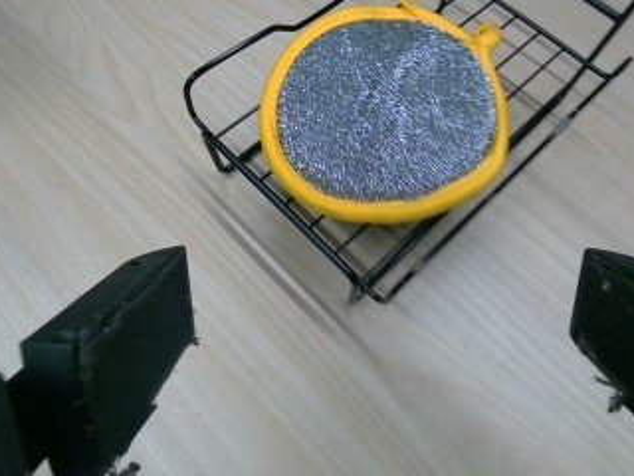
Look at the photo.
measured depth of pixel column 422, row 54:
211 mm
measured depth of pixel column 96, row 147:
264 mm
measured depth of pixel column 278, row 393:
211 mm
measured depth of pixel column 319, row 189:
189 mm
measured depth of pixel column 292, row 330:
222 mm
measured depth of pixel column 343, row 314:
224 mm
